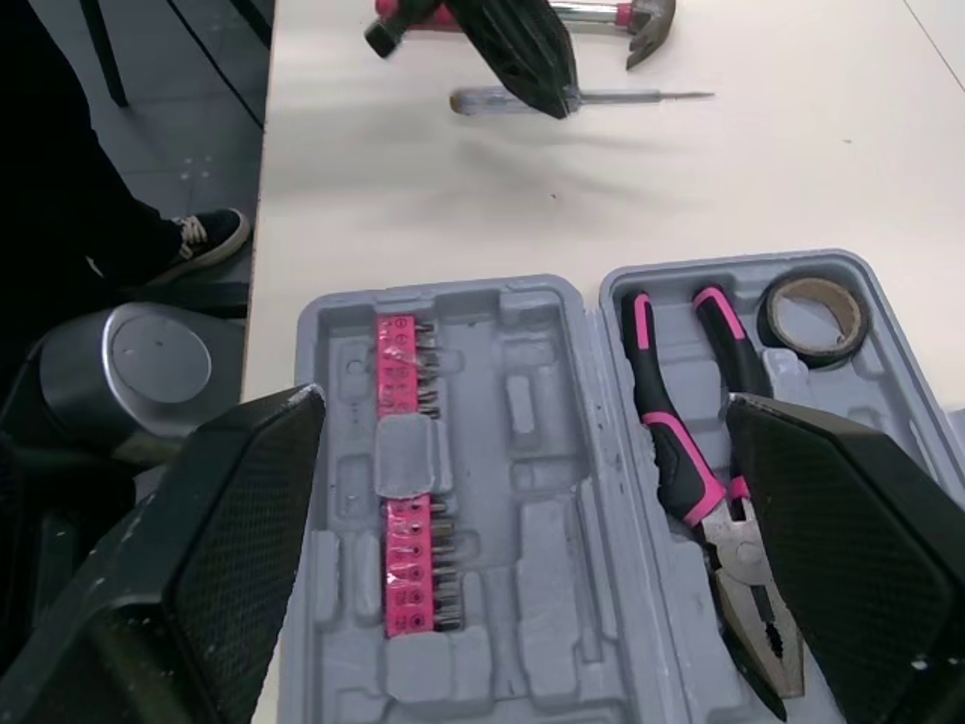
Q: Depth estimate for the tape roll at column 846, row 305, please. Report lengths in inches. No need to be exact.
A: Roughly 10 inches from the viewpoint.
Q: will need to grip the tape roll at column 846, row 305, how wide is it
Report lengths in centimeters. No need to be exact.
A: Maybe 4 centimeters.
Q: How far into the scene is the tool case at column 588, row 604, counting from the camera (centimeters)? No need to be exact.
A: Approximately 20 centimeters.
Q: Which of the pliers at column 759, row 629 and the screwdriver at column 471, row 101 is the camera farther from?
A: The screwdriver is more distant.
